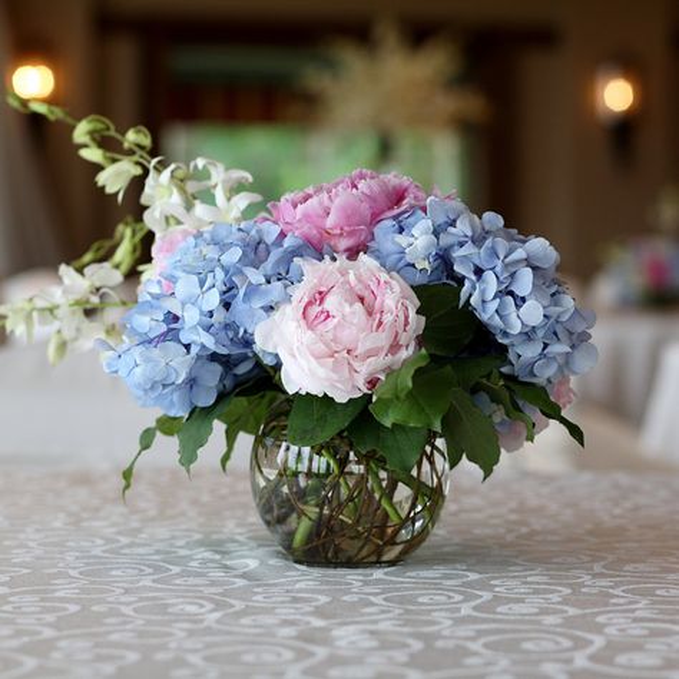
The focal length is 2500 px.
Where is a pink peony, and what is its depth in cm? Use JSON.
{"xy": [343, 328], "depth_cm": 179.6}
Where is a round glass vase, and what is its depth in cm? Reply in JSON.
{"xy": [344, 499], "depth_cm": 187.5}
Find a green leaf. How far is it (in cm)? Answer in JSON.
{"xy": [472, 433], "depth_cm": 185.5}
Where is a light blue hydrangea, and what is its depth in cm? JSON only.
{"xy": [494, 282], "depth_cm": 181.9}
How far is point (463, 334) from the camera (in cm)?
184.6
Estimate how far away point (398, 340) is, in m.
1.796
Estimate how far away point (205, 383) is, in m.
1.860
